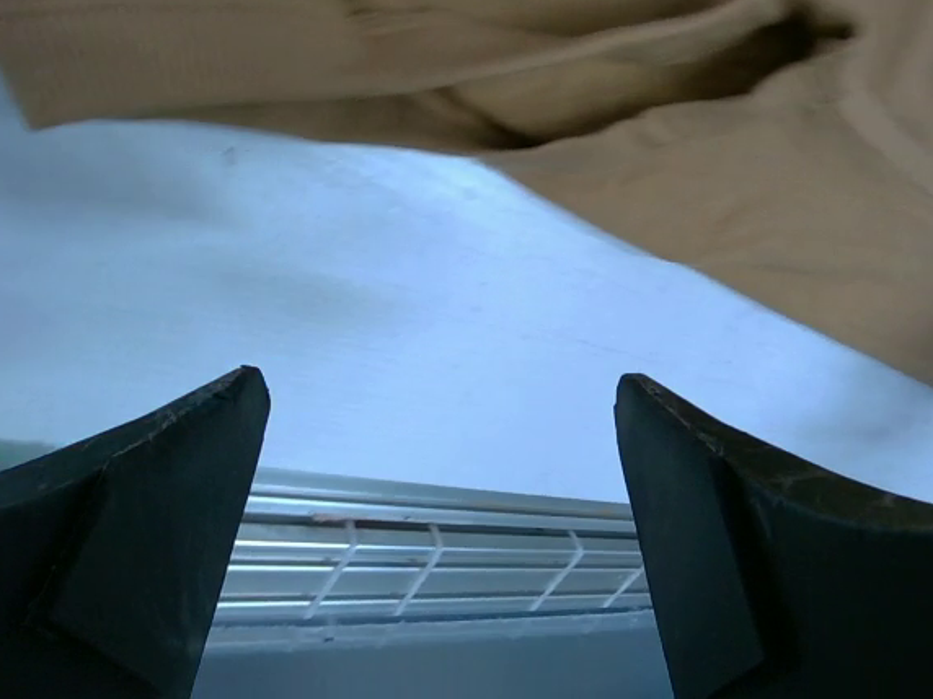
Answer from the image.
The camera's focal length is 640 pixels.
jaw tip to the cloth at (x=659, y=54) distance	11 cm
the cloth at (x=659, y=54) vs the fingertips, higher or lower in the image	higher
